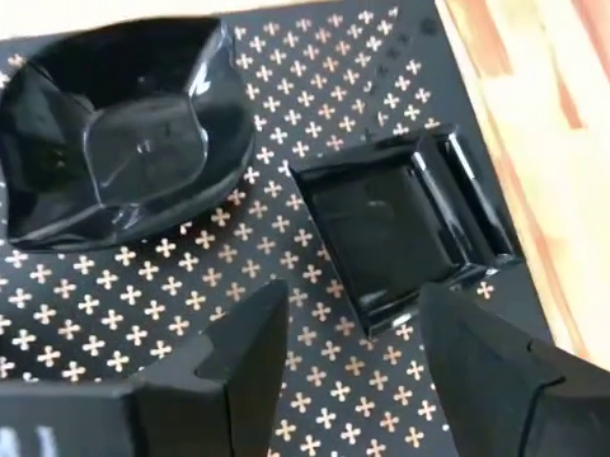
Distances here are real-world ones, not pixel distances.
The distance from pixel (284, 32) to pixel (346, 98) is 2 inches.
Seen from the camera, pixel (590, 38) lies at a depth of 15 inches.
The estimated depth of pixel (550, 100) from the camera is 14 inches.
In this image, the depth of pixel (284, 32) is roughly 8 inches.
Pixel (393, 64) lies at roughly 8 inches from the camera.
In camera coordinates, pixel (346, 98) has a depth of 8 inches.
